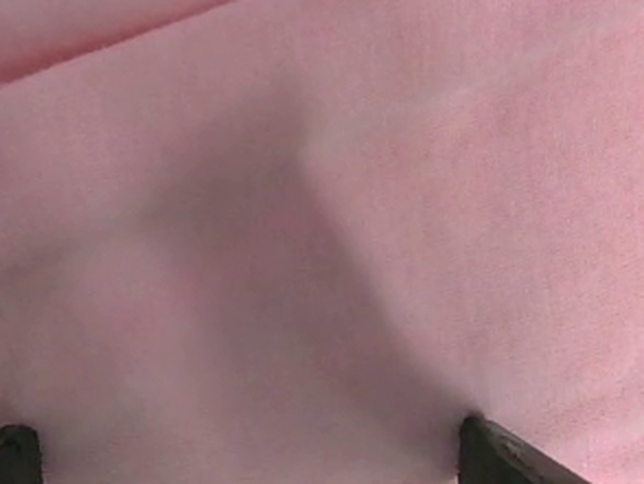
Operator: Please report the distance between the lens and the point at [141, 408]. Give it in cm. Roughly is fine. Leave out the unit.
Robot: 14
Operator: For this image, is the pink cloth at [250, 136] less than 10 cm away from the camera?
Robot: No
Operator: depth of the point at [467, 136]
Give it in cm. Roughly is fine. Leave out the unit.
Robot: 13
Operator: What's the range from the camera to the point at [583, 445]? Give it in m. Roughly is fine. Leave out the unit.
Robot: 0.15
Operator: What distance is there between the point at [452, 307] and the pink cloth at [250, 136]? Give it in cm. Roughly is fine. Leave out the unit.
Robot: 4
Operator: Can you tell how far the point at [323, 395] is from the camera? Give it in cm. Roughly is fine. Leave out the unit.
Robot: 14
